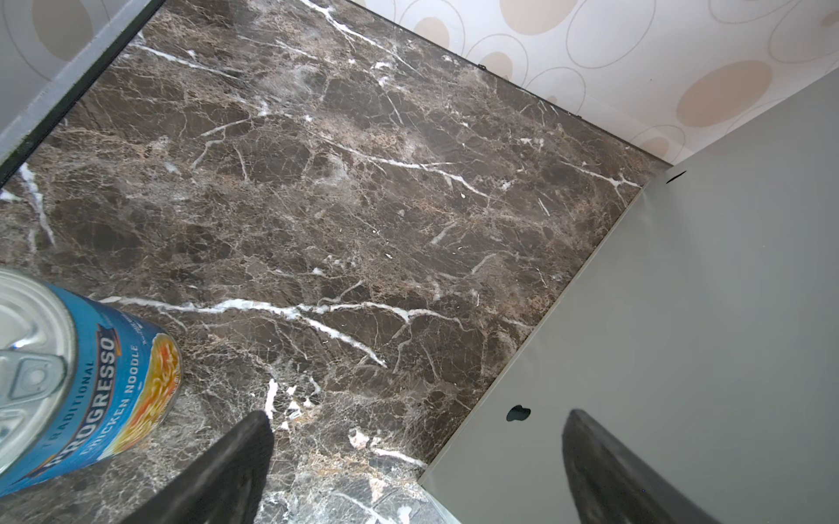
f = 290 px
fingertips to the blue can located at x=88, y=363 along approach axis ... 3 centimeters
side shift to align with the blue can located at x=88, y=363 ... left 14 centimeters
